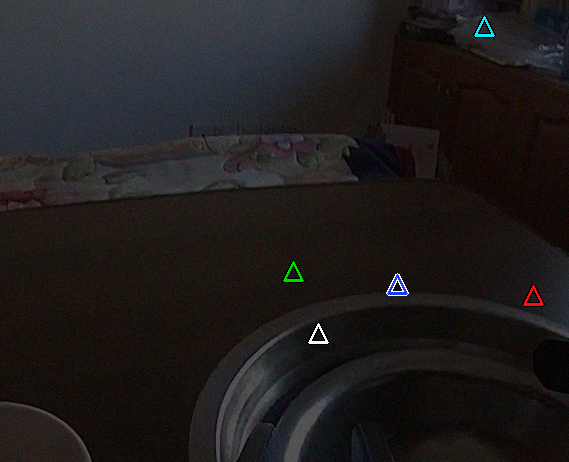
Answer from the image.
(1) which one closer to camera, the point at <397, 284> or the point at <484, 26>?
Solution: the point at <397, 284>
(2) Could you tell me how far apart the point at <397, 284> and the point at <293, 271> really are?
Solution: approximately 0.064 meters
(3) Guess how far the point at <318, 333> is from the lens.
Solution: approximately 0.193 meters
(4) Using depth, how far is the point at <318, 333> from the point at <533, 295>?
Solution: approximately 0.240 meters
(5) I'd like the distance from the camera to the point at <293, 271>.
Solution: approximately 0.384 meters
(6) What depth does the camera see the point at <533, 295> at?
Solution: approximately 0.380 meters
